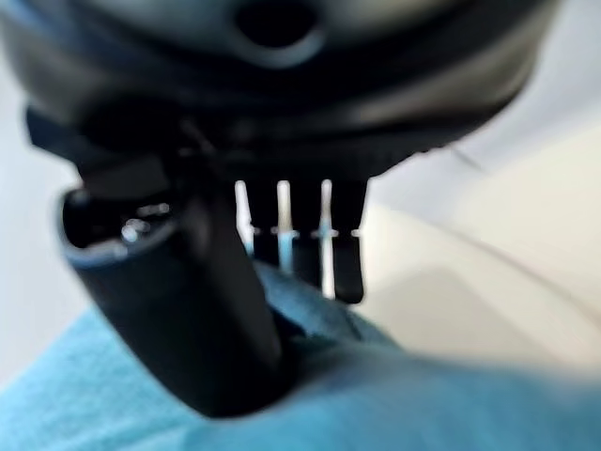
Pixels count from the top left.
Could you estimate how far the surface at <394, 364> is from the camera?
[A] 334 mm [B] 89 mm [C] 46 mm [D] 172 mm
B
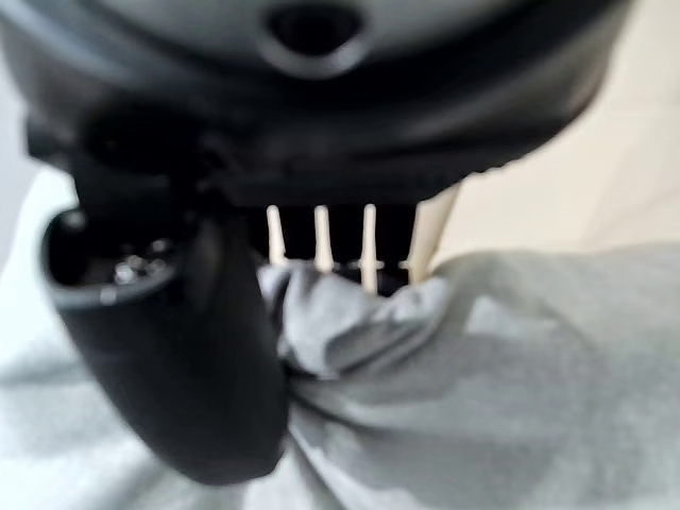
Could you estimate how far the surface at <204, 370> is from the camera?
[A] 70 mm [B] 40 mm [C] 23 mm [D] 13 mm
A
